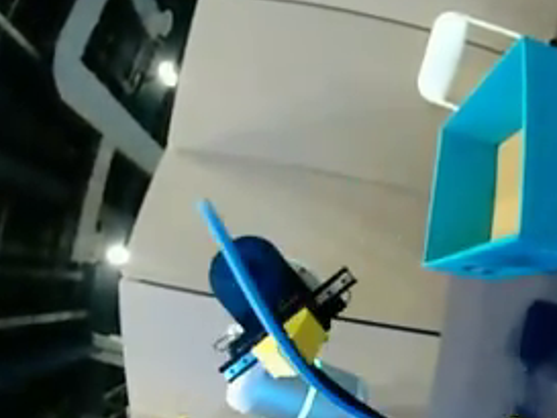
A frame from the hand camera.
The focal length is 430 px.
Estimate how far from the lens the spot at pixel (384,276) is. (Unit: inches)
The camera sees the spot at pixel (384,276) at a depth of 71.5 in.
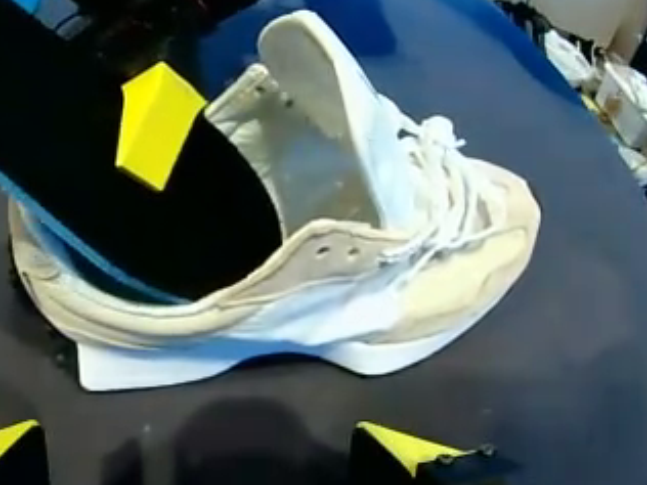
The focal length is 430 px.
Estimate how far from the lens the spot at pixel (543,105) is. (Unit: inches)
The camera sees the spot at pixel (543,105) at a depth of 16.2 in.
